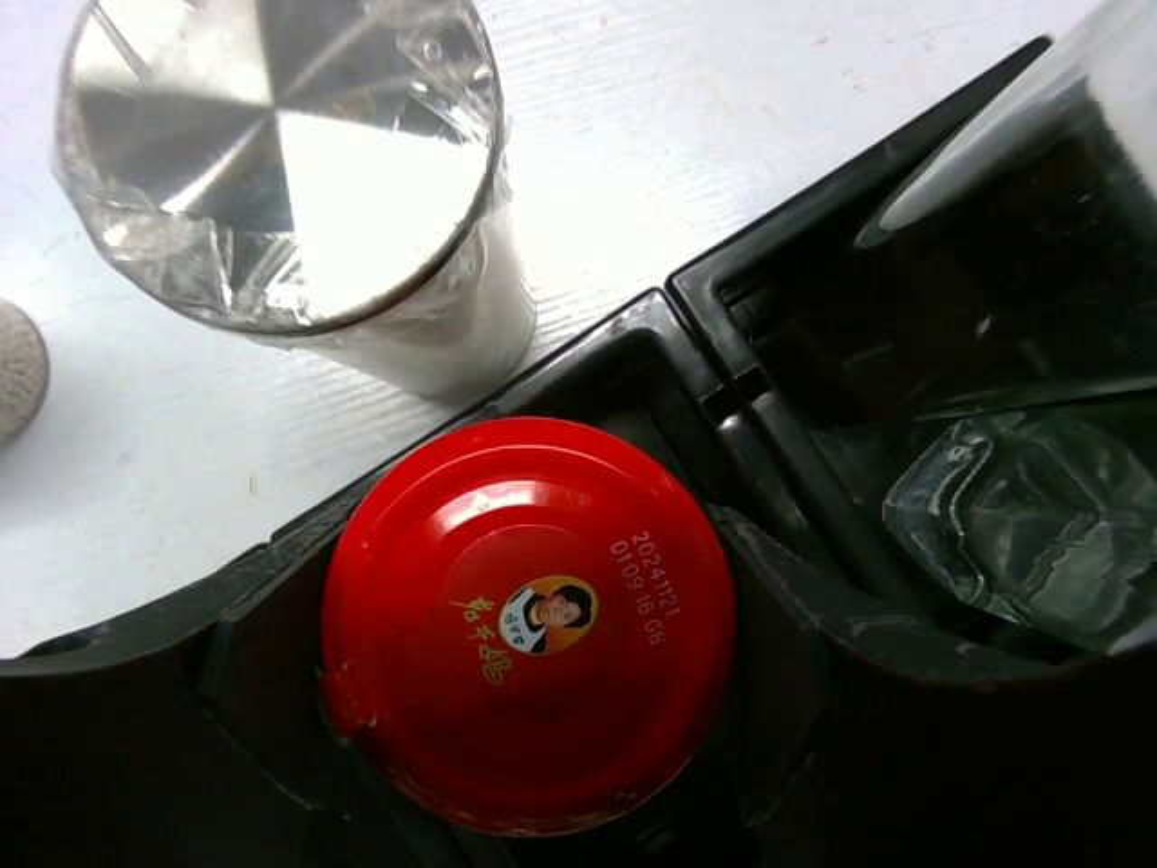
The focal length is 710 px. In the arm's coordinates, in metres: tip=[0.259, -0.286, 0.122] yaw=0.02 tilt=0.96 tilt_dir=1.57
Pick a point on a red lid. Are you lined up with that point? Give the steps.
Red lid: pixel (528, 613)
Where the gripper would land if lowered straight down: (539, 520)
Offset right in the image ≈ -0.001 m
Offset up in the image ≈ -0.012 m
Image right, in the arm's axes = (cos(yaw), sin(yaw)) = (cos(0.02), sin(0.02)) = (1.000, 0.020)
Image up, in the arm's axes = (-sin(yaw), cos(yaw)) = (-0.020, 1.000)
Move = offset right × image right + offset up × image up = -0.001 × (1.000, 0.020) + (-0.012) × (-0.020, 1.000) = (-0.001, -0.012) m
Target = tip + move = (0.259, -0.286) + (-0.001, -0.012) = (0.258, -0.298) m
Length of the move = √((-0.001)² + (-0.012)²) = 0.012 m
Lined up (within 0.02 m)? 0.012 < 0.02, so yes
